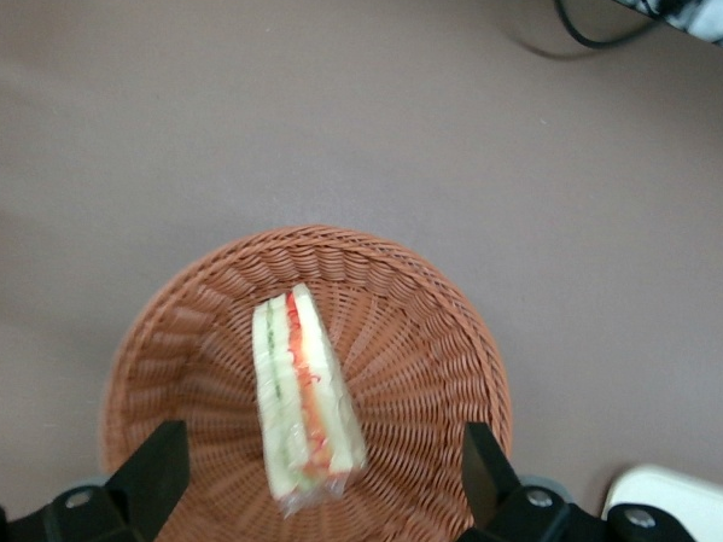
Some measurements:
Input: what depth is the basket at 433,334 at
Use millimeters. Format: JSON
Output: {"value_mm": 376}
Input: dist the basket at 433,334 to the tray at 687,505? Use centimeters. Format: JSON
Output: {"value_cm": 27.9}
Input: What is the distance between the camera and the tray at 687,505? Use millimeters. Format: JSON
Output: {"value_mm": 406}
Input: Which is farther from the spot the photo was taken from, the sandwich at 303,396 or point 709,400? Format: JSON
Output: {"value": "point 709,400"}
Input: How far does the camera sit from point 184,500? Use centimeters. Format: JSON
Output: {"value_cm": 35.4}
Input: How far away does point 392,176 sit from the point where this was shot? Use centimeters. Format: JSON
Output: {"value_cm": 40.4}
